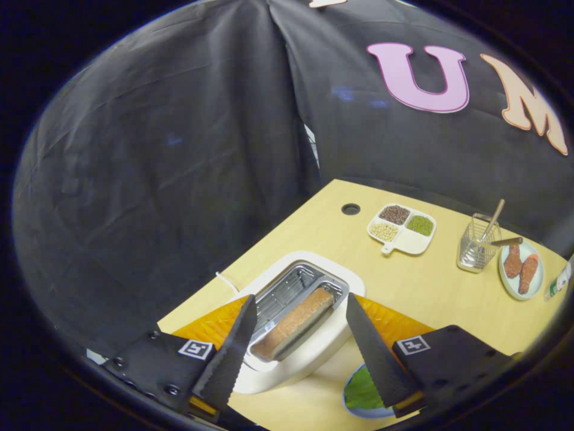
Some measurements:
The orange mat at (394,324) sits 82 millimeters from the camera.
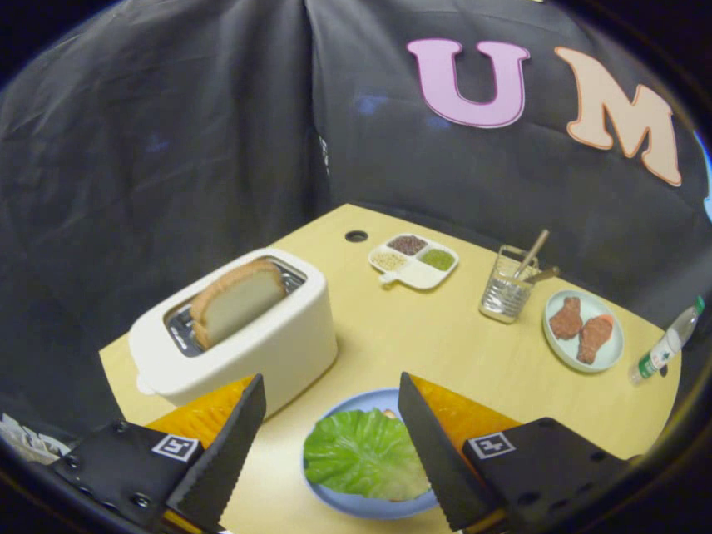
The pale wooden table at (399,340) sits 407 millimeters from the camera.
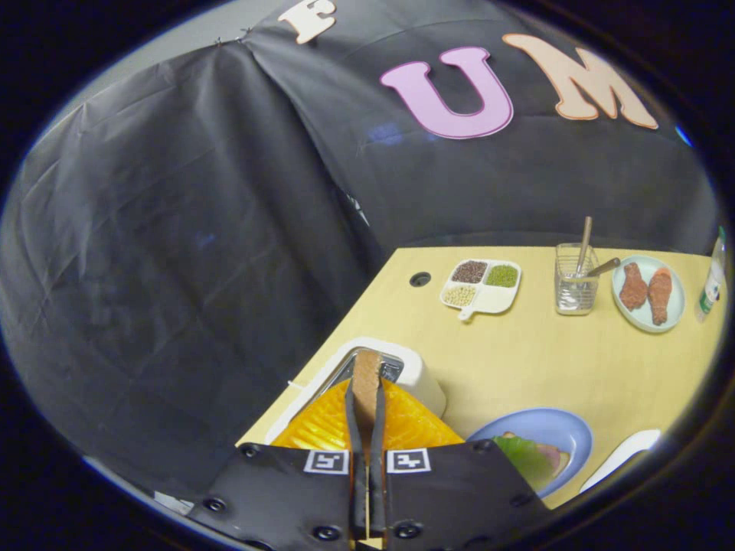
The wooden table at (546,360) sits 303 millimeters from the camera.
